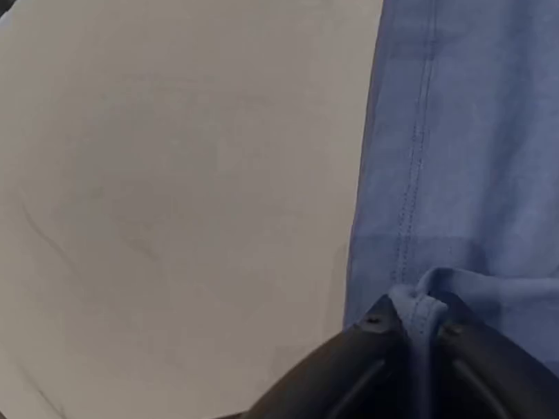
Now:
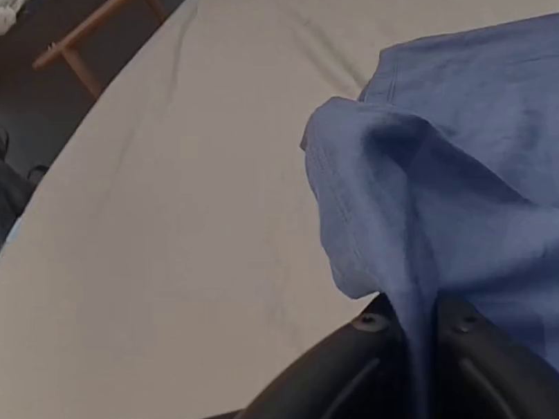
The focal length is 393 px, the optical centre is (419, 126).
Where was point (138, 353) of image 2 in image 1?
[122, 47]
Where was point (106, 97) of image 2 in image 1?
out of view
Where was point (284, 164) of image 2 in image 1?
out of view
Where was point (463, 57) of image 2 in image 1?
out of view
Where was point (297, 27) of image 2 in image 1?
out of view
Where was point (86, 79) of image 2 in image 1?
out of view
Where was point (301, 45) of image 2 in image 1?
out of view
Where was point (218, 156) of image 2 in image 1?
out of view
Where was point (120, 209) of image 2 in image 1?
out of view
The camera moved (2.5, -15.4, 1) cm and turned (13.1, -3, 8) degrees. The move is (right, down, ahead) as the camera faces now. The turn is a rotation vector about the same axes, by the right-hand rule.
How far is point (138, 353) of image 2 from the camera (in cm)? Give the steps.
Match in image 1: (122, 47)
Lens distortion: too large to triangulate
Estimated depth ≈ 22.4 cm
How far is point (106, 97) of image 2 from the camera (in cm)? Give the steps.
Match in image 1: out of view, so can't triangulate
Estimated depth ≈ 60.9 cm
